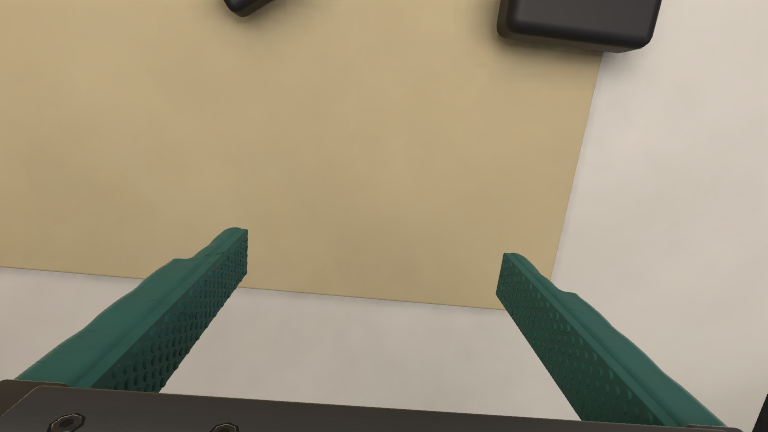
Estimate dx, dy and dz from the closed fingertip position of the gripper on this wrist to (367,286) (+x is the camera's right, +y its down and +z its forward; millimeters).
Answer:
(-15, 59, 269)

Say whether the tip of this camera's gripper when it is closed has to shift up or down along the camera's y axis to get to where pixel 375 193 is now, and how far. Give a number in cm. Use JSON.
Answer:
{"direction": "up", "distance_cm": 4.9}

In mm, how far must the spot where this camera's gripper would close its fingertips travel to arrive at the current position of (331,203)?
251

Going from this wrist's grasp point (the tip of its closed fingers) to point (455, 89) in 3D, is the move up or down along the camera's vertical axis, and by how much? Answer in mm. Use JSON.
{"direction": "up", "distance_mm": 156}

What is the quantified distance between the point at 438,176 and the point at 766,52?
14.69 inches

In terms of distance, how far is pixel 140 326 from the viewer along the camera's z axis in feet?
0.36

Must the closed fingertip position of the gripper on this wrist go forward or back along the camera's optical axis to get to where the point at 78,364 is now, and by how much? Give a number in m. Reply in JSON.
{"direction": "back", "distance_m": 0.116}

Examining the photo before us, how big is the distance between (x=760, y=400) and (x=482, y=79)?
0.58 meters

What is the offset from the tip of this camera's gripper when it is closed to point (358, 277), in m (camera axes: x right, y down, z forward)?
(-0.026, 0.048, 0.266)

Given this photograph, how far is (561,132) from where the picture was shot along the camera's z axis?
438 millimetres

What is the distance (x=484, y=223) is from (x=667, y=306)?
0.27m

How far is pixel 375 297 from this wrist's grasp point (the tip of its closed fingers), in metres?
0.28

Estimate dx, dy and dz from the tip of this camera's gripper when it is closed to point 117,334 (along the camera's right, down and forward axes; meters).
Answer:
(-0.064, 0.007, -0.103)

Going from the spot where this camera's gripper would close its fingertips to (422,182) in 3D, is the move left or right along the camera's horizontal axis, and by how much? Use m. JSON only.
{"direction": "right", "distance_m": 0.047}

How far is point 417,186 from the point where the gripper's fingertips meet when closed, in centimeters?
25.1

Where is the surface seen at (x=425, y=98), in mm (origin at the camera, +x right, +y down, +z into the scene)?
(44, -123, 424)

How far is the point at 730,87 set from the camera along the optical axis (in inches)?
17.33

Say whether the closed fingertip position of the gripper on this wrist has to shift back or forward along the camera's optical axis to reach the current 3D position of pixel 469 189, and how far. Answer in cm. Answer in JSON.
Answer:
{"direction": "forward", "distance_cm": 24.4}

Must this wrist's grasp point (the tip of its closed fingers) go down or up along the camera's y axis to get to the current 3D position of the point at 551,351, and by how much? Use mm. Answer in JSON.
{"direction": "down", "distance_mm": 26}

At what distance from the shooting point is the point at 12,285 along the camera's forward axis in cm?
46.9
